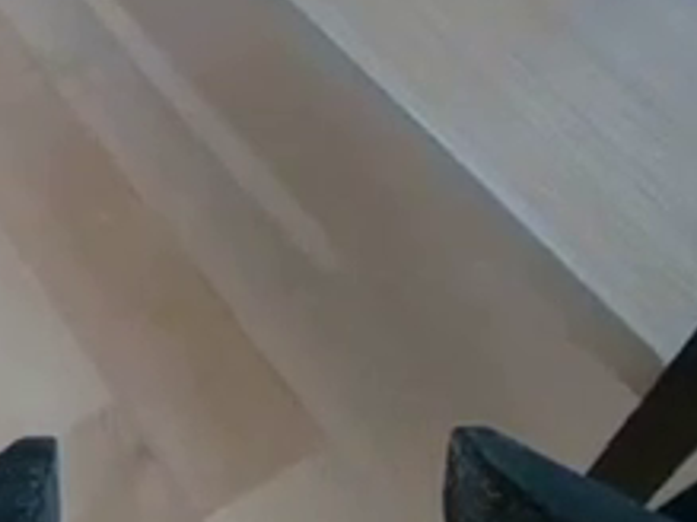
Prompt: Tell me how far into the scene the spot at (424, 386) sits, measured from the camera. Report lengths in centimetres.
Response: 33.2 centimetres

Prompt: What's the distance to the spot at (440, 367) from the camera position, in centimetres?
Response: 33.7 centimetres

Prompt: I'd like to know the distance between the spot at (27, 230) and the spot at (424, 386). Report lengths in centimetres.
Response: 14.4 centimetres

